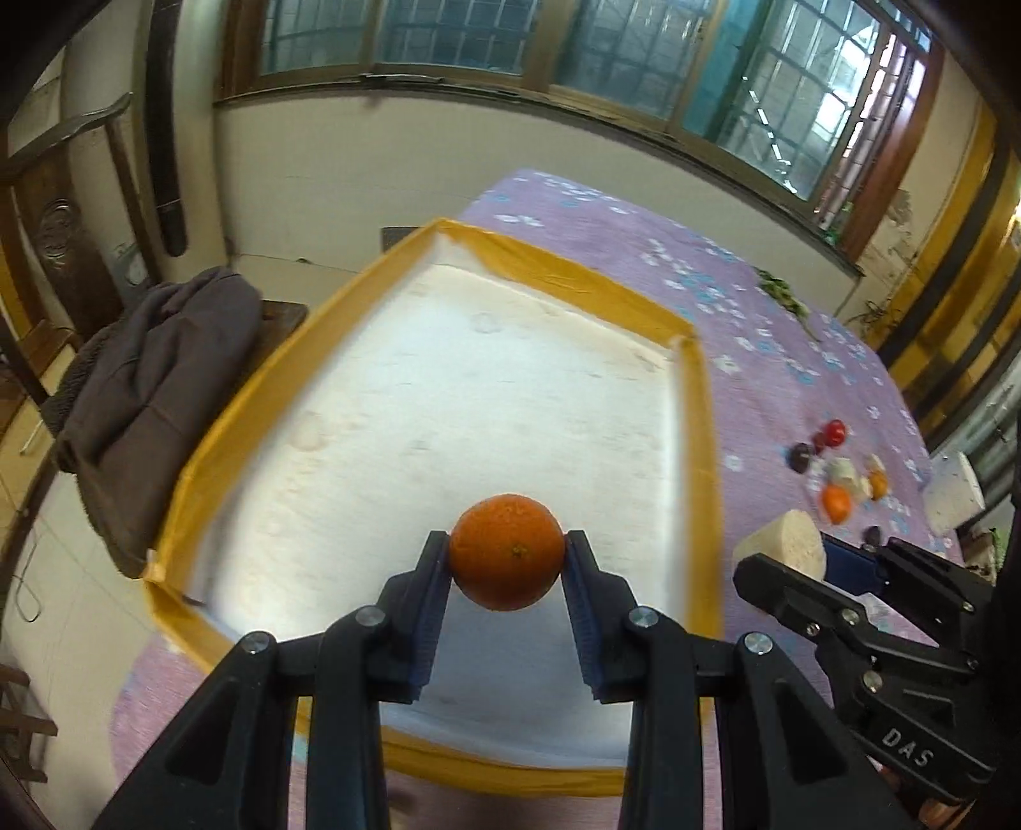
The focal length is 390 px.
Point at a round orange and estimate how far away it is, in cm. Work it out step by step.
Position in the image: (505, 543)
Opposite edges: (449, 552), (564, 552)
Span in pixels = 564 − 449 = 115 px
Real span ≈ 3.3 cm
Distance from the camera = focal length × real span / span in pixels = 390 × 3.3 / 115 = 11.2 cm
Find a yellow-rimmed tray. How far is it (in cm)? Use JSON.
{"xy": [480, 364], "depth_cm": 24.7}
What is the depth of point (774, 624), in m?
0.18
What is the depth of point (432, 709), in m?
0.13
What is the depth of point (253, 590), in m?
0.14
